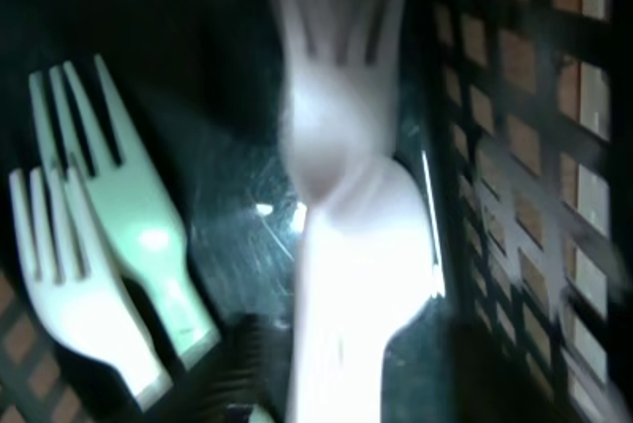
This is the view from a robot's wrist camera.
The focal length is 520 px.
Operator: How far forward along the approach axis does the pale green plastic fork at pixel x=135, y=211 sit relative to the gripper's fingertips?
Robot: 3.1 cm along the approach axis.
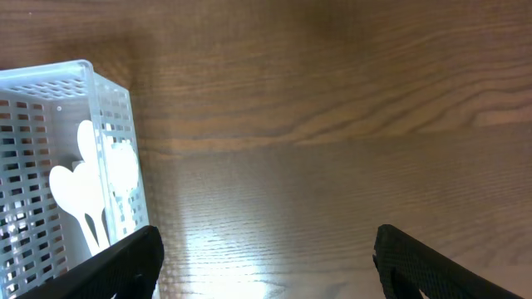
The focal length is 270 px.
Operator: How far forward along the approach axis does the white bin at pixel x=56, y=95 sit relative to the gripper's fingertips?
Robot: 23.7 cm along the approach axis.
